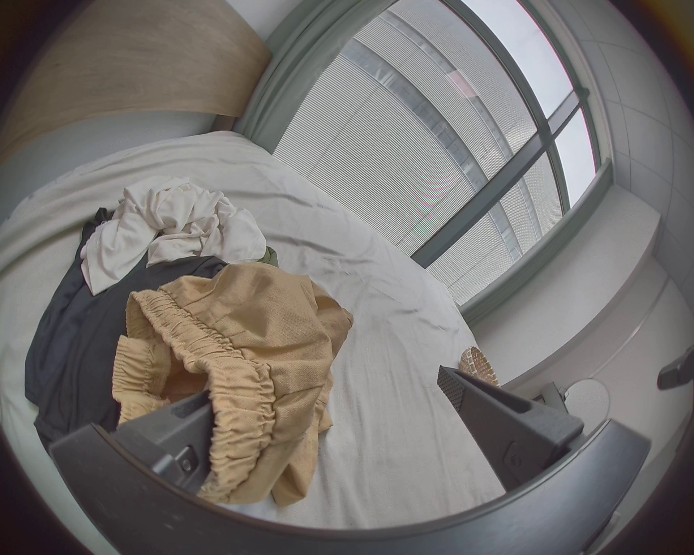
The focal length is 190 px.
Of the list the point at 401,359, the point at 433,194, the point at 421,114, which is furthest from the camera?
the point at 433,194

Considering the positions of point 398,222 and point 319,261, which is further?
point 398,222

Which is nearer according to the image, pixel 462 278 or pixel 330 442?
pixel 330 442

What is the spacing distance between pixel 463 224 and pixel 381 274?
3.341 ft

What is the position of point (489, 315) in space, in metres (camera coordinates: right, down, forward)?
(1.584, 0.422, 1.756)

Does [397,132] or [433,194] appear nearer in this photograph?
[397,132]

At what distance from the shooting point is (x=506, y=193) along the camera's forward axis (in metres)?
1.130

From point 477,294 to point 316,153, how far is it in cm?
194.9

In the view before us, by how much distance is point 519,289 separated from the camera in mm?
1557

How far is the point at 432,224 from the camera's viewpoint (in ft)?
4.572

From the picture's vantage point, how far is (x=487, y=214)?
1.243 m

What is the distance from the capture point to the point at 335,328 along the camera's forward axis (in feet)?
0.849

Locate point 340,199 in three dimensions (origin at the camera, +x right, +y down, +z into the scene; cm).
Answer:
(-4.5, -53.5, 122.9)

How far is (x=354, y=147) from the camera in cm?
102.5

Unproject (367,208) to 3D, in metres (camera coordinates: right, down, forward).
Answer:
(0.149, -0.493, 1.287)

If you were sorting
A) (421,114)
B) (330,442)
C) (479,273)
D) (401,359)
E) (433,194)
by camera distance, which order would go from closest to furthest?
(330,442) → (401,359) → (421,114) → (433,194) → (479,273)

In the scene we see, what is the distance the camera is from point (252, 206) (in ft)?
1.501

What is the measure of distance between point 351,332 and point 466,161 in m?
1.450

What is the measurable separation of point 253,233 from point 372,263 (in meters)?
0.486

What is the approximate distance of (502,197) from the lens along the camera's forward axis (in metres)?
1.096

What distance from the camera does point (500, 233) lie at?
1.341m

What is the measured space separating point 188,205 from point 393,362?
0.513m

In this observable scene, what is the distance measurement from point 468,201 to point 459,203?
94mm
